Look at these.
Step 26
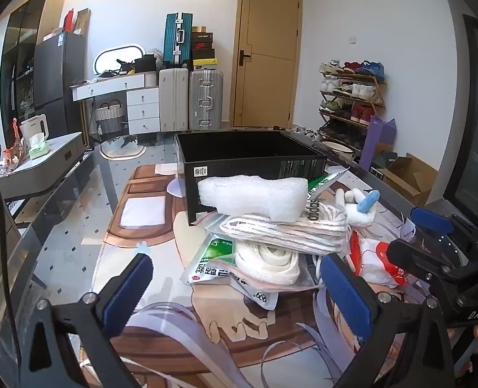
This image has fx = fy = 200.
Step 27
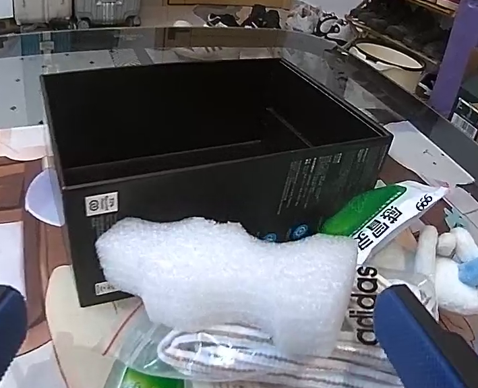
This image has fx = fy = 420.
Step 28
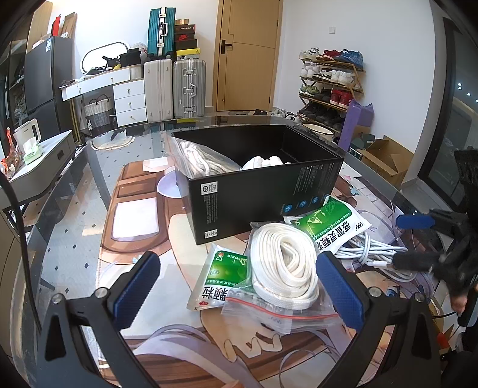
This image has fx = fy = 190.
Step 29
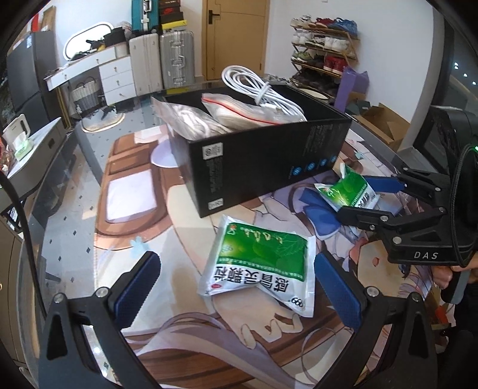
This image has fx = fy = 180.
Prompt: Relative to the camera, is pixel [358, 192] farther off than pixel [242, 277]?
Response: Yep

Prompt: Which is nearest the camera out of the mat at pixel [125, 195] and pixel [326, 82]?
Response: The mat at pixel [125, 195], by the look of it.

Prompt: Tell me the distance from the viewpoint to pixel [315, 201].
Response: It's roughly 0.176 metres from the lens.

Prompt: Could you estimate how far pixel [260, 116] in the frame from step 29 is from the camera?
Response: Approximately 0.139 metres.

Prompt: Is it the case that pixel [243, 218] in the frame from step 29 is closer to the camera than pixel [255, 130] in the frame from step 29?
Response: Nope

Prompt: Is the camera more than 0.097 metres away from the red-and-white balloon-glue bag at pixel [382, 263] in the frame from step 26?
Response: Yep

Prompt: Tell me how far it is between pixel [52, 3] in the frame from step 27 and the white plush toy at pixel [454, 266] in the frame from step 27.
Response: About 2.030 metres, straight-line.

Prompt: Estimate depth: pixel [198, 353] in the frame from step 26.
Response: I'd say 0.100 metres.

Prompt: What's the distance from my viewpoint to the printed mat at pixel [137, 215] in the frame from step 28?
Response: Approximately 0.194 metres.

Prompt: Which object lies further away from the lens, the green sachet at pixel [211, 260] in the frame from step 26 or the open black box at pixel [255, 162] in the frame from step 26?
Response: I'd go with the open black box.

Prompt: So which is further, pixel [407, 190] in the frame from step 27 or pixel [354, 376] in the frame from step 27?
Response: My answer is pixel [407, 190] in the frame from step 27.

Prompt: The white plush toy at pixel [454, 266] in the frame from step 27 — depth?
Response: 0.178 metres.

